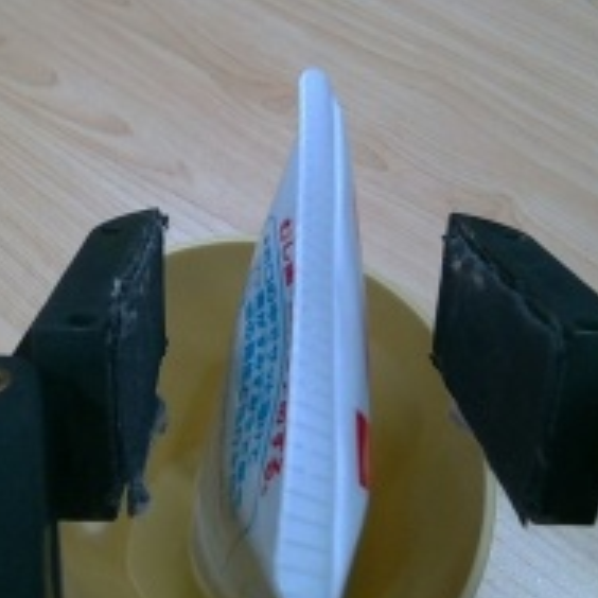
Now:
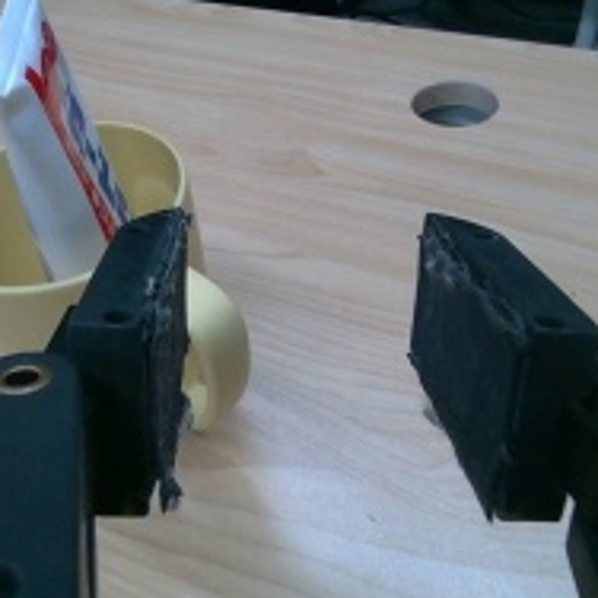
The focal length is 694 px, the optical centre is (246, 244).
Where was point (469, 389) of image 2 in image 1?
on the gripper
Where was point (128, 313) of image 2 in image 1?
on the gripper
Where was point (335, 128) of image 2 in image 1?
[557, 174]
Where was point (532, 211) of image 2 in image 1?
out of view
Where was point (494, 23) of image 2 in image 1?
out of view
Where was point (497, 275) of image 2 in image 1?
on the gripper
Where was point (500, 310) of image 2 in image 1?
on the gripper
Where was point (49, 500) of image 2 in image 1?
on the gripper
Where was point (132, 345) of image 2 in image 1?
on the gripper
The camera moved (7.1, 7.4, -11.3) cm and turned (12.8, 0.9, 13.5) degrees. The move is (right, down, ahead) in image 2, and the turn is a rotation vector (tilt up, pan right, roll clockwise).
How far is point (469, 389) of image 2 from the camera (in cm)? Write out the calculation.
Same point in image 1: it moves with the camera, so can't triangulate
Depth ≈ 8.6 cm
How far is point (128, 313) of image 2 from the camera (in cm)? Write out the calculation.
Same point in image 1: it moves with the camera, so can't triangulate
Depth ≈ 7.6 cm
